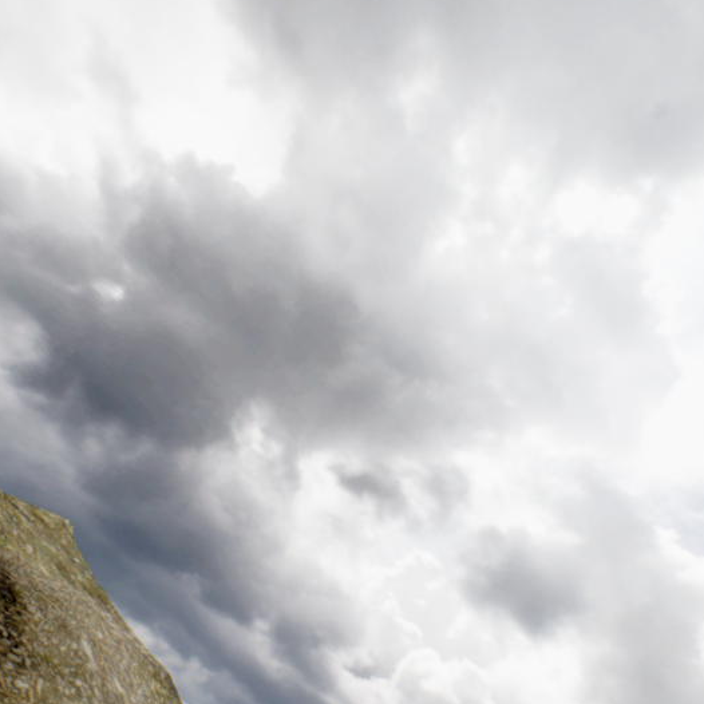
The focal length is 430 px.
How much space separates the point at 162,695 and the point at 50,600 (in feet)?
59.4

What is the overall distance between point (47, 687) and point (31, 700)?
208 cm

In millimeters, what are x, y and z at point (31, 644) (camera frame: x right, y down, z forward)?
(-19609, 18044, 25498)

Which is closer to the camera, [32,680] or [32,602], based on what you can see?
[32,680]

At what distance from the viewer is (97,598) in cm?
4921

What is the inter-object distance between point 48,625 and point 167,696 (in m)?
20.0

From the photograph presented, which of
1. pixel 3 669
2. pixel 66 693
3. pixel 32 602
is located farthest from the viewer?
pixel 32 602

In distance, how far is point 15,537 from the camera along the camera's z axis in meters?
38.7

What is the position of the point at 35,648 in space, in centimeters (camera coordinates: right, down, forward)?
(-1935, 1828, 2546)

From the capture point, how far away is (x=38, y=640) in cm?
2624

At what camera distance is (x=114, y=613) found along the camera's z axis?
49183mm

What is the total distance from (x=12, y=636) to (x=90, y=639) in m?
7.04

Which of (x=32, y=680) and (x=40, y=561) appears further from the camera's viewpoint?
(x=40, y=561)

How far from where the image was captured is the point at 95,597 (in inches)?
1935

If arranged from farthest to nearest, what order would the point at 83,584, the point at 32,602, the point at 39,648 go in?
1. the point at 83,584
2. the point at 32,602
3. the point at 39,648

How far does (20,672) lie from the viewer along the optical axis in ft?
74.4

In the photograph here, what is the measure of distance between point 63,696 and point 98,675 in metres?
5.38

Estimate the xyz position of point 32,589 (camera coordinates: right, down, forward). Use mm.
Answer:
(-22936, 17261, 30199)

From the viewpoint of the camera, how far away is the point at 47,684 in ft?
77.1

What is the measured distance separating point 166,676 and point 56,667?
22.6 m

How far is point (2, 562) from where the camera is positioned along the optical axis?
31.0 m

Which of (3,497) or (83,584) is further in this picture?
(83,584)

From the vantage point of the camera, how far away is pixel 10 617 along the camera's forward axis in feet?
85.6
